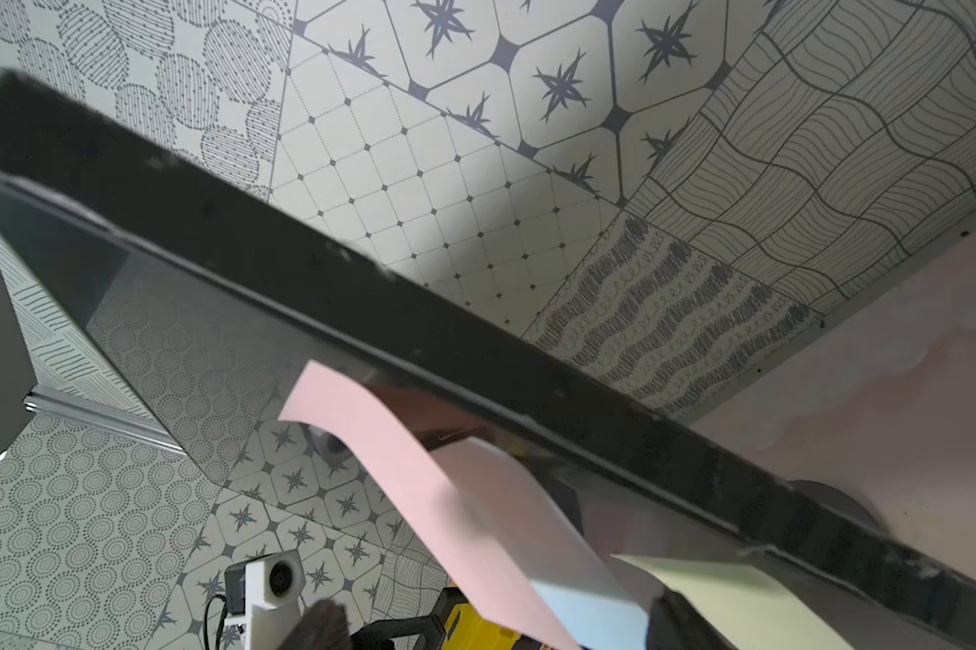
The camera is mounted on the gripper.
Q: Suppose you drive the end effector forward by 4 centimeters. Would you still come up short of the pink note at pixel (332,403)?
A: no
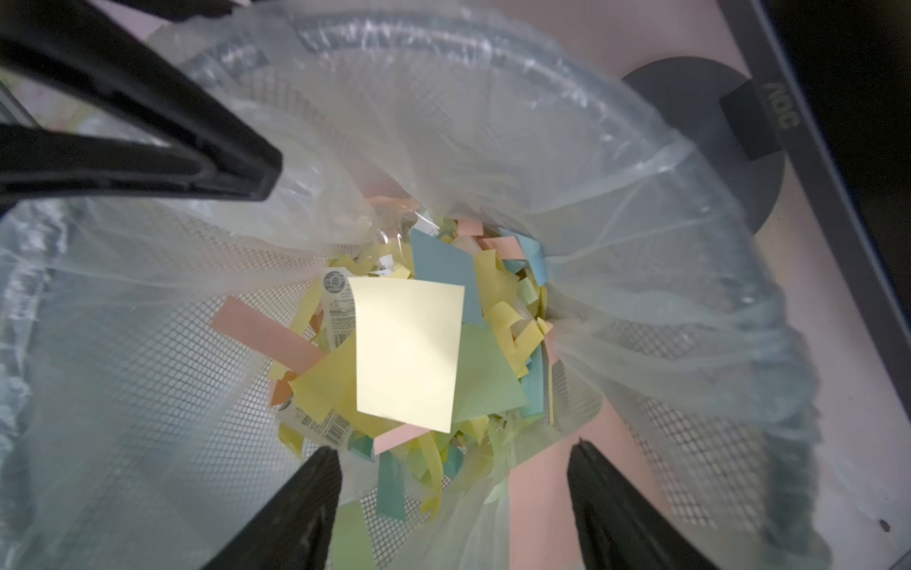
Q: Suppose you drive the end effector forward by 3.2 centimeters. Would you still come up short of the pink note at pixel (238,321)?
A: yes
